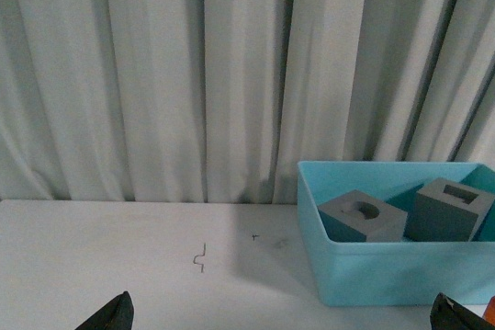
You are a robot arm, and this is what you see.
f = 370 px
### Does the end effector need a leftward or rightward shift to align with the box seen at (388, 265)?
right

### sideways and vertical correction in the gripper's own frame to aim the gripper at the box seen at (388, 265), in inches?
right: 6.4 / down: 7.3

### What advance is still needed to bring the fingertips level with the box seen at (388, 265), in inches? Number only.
10.3

